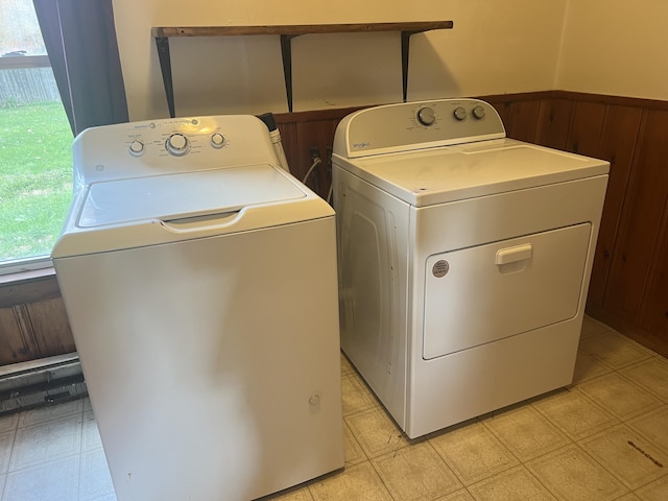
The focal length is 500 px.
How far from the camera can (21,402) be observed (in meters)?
1.81

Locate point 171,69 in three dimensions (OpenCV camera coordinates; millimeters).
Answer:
(-561, -626, 1714)

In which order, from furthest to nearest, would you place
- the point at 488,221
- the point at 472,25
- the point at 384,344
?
the point at 472,25
the point at 384,344
the point at 488,221

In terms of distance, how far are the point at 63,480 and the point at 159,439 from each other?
559mm

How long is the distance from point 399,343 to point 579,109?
1406 millimetres

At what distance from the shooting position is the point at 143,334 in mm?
1123

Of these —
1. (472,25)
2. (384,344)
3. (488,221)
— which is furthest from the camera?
(472,25)

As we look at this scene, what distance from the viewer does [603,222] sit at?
7.08ft

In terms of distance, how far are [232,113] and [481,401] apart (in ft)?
4.42

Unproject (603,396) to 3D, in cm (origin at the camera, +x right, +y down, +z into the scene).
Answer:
(98, 53, 181)

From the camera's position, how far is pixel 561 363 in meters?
1.76

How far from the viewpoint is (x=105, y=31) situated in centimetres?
152

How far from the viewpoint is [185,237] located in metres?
1.07

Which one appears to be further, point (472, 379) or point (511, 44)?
point (511, 44)

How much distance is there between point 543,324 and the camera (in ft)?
5.36

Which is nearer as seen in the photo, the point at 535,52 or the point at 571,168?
the point at 571,168

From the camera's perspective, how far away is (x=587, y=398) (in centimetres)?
180

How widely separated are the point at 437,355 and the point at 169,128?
1073mm

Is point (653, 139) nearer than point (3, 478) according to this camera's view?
No

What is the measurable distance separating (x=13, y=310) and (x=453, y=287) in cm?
154

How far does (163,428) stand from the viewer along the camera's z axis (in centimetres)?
122

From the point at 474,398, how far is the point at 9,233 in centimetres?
177

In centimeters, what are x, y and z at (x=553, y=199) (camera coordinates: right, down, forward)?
(64, -15, 144)
